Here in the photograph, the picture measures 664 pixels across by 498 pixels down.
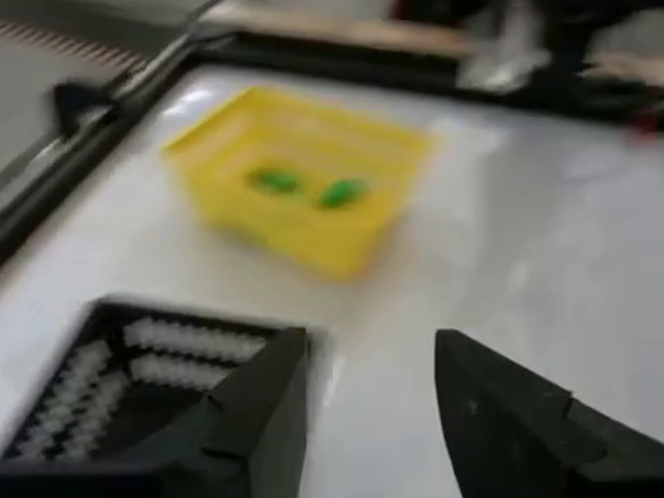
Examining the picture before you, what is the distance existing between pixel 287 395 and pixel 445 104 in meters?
0.479

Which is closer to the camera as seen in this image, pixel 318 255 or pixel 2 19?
pixel 318 255

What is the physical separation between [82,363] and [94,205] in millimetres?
180

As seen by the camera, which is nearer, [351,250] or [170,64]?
[351,250]

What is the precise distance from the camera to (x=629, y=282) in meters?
0.354

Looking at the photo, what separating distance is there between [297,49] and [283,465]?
557mm

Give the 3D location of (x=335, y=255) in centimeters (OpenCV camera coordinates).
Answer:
(0.2, 0.4, 33.0)

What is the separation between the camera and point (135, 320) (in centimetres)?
25.4

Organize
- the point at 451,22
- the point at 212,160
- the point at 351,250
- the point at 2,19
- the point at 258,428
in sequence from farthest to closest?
1. the point at 2,19
2. the point at 451,22
3. the point at 212,160
4. the point at 351,250
5. the point at 258,428

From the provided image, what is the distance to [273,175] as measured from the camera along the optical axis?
0.402m

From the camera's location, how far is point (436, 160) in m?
0.446

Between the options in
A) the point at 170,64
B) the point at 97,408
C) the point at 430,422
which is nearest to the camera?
the point at 97,408

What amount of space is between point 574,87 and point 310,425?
0.409m

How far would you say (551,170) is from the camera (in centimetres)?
44.3

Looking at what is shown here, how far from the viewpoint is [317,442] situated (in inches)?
10.35

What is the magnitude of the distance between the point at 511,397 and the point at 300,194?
33.2 centimetres

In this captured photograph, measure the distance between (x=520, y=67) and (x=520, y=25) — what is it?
5.9cm

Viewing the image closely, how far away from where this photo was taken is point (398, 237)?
375 mm

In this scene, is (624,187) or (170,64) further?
(170,64)

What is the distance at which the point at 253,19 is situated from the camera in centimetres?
61.5

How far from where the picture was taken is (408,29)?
616 millimetres

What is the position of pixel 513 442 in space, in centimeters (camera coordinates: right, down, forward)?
(2.4, 2.6, 7.1)

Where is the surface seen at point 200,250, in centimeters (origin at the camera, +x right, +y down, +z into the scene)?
(-8.7, 0.1, 35.7)
